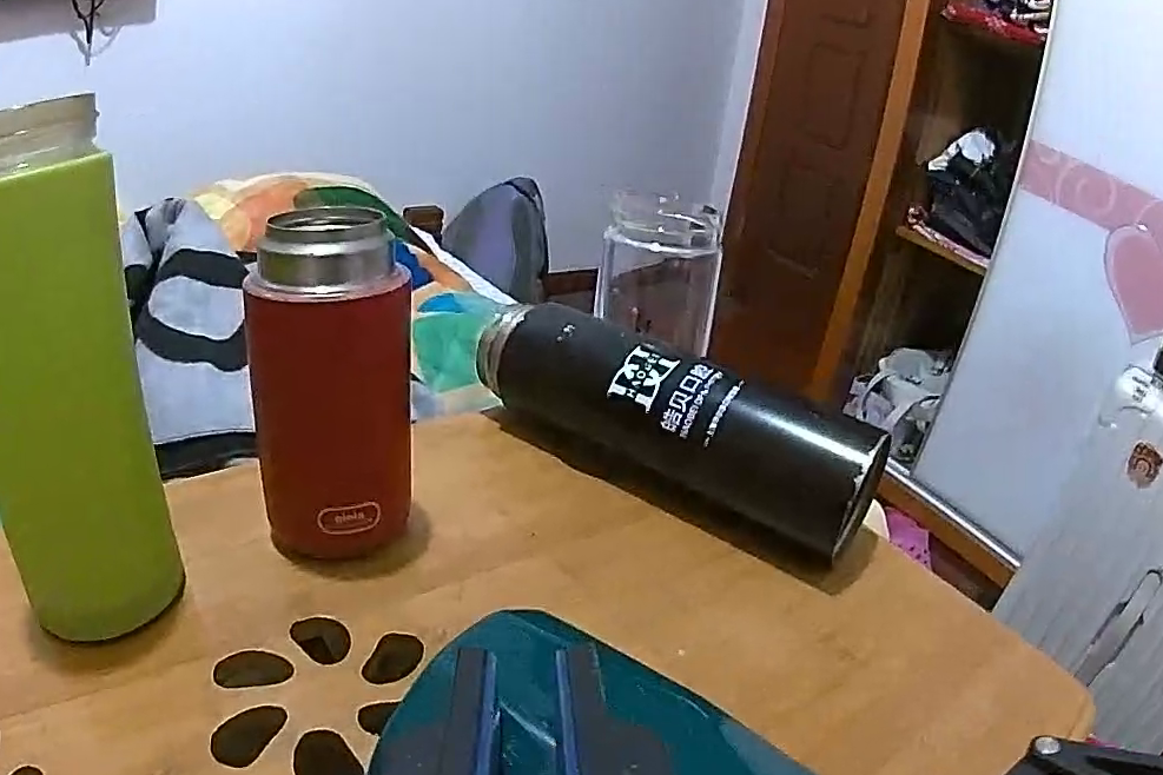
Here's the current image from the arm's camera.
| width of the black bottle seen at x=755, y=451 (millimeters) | 55 |
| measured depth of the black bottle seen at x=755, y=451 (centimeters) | 29.1 |
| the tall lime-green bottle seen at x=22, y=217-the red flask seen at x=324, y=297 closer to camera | tall lime-green bottle |
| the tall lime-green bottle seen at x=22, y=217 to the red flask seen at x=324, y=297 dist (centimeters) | 10.2 |
